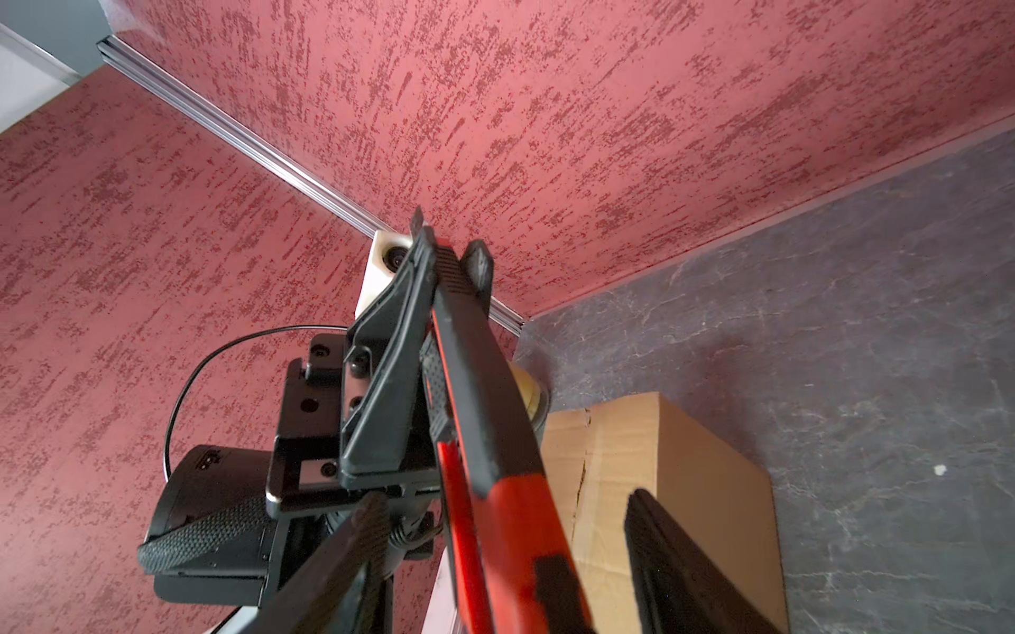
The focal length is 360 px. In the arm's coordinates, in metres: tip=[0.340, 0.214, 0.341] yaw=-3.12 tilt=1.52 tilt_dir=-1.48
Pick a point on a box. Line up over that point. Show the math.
Box: pixel (659, 467)
Spot straight below the gripper: below the picture
Gap right in the picture: about -0.033 m
Gap up in the picture: about 0.103 m
Picture right, in the arm's axes = (cos(yaw), sin(yaw)) = (cos(-3.12), sin(-3.12)) = (-1.000, -0.022)
Picture up, in the arm's axes = (-sin(yaw), cos(yaw)) = (0.022, -1.000)
Move = gap right * picture right + gap up * picture up = -0.033 * (-1.000, -0.022) + 0.103 * (0.022, -1.000) = (0.035, -0.102) m
Target = tip + move = (0.340, 0.214) + (0.035, -0.102) = (0.375, 0.112) m
Distance to move = sqrt(0.035^2 + (-0.102)^2) = 0.108 m
Lined up before the move (within 0.02 m)? 0.108 >= 0.02, so no
